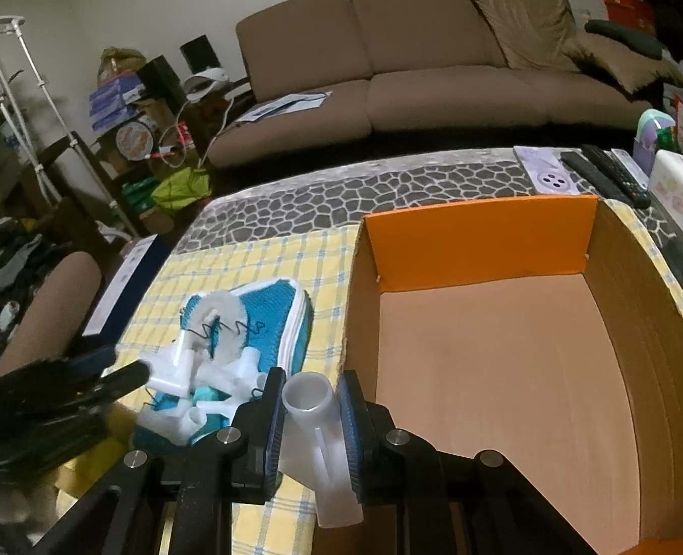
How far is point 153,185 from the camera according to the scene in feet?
4.28

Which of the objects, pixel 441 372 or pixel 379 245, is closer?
pixel 441 372

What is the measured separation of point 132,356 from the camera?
1.108 feet

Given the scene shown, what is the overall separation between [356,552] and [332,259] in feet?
0.99

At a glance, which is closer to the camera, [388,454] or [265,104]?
[388,454]

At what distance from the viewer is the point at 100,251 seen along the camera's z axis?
741mm

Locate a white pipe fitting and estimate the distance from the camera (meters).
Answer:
(313, 430), 0.100 meters

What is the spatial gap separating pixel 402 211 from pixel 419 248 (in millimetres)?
41

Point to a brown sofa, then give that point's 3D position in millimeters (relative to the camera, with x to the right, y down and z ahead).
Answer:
(419, 62), at (374, -964, 1122)

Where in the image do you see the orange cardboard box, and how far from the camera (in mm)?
(475, 238), 260 mm

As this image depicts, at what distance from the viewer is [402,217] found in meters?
0.26

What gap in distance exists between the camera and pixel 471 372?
23.3 cm

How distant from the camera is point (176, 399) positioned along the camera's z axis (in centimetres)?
25.9

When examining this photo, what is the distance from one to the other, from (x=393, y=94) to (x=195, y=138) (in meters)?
0.75

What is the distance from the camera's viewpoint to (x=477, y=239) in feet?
0.85

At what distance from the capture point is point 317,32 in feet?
3.69

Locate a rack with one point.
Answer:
(3,94)

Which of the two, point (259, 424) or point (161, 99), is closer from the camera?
point (259, 424)

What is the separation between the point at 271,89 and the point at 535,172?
4.403 ft

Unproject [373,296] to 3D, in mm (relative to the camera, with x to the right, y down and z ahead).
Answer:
(28, 17, 275)

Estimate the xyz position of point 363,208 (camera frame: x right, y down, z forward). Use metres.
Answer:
(0.033, -0.098, 0.435)
